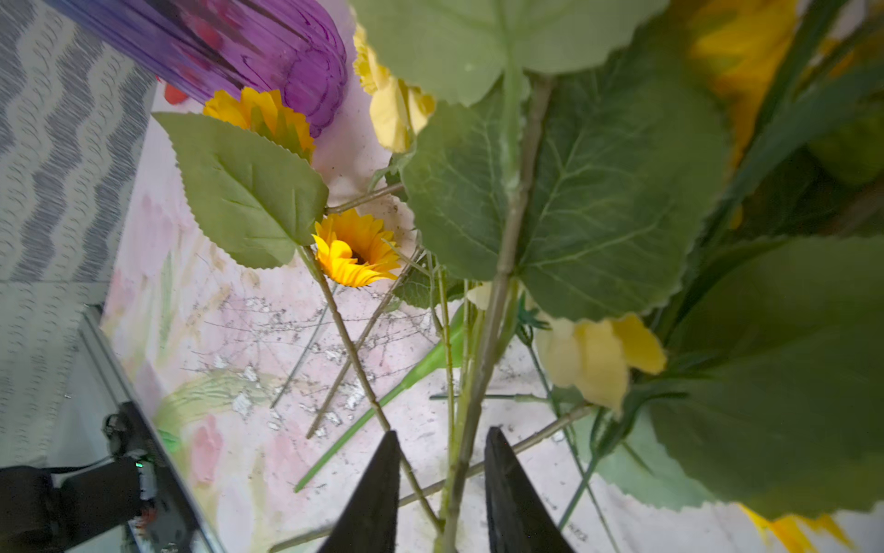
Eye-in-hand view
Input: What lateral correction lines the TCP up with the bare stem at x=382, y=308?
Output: Just about 41 millimetres left.
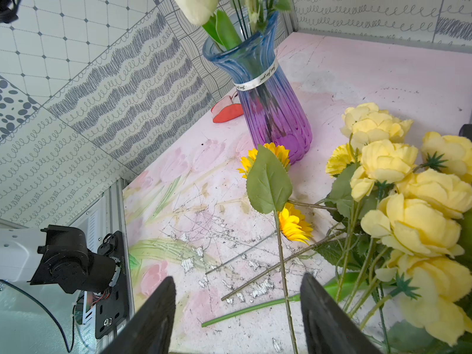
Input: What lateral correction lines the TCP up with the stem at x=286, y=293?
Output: Just about 59 millimetres right.
